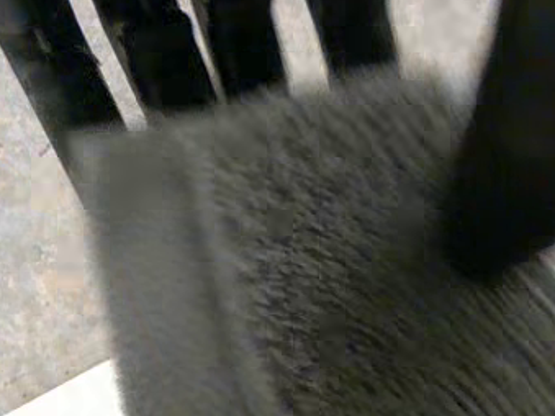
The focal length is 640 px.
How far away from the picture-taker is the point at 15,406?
1.453 ft

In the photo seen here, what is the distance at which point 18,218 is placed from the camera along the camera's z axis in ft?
1.467

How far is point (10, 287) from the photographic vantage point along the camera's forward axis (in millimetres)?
445

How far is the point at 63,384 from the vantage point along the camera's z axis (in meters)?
0.452

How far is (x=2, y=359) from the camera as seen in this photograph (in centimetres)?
44.2

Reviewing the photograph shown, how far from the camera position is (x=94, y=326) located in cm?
46.0

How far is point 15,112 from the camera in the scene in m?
0.448

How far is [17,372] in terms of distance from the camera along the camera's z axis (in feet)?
1.457

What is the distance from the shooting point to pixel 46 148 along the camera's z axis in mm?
454
